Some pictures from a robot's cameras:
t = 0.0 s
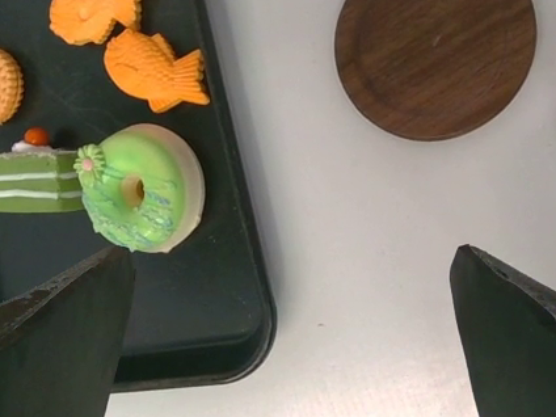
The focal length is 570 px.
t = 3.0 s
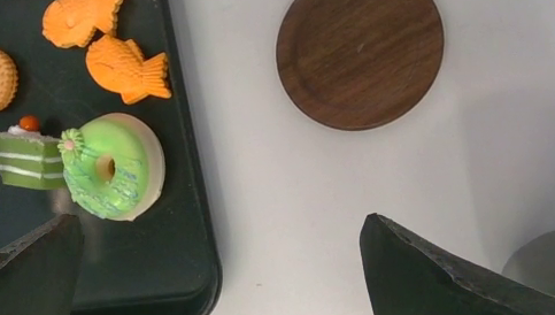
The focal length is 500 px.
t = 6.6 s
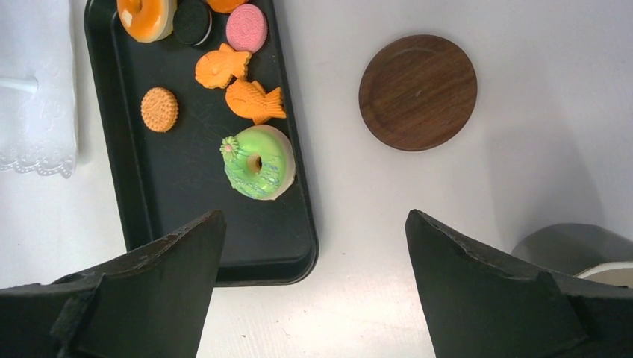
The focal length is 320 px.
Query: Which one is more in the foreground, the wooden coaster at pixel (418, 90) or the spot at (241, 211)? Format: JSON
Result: {"result": "wooden coaster at pixel (418, 90)"}
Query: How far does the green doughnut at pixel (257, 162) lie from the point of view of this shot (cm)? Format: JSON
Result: {"result_cm": 29.4}
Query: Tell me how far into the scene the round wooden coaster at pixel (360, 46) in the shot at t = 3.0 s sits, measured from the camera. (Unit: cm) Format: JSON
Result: {"result_cm": 27.3}
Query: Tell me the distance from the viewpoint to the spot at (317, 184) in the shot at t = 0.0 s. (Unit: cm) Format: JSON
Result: {"result_cm": 28.4}
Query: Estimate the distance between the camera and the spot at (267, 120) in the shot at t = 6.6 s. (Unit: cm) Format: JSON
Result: {"result_cm": 29.9}
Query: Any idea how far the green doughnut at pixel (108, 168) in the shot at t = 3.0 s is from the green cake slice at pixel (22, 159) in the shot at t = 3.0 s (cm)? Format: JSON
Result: {"result_cm": 6.6}
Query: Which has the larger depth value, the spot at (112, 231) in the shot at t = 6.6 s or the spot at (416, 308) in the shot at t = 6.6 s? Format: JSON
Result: {"result": "spot at (112, 231) in the shot at t = 6.6 s"}
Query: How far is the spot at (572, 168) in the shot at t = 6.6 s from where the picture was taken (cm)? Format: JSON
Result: {"result_cm": 21.9}
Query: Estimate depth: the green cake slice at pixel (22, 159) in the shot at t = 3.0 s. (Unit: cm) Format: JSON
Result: {"result_cm": 31.7}
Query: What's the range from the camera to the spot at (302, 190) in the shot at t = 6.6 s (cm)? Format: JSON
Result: {"result_cm": 28.1}
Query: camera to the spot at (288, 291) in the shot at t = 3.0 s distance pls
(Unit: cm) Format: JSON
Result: {"result_cm": 29.6}
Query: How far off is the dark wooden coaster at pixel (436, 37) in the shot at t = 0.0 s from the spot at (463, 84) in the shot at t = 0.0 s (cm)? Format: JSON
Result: {"result_cm": 2.4}
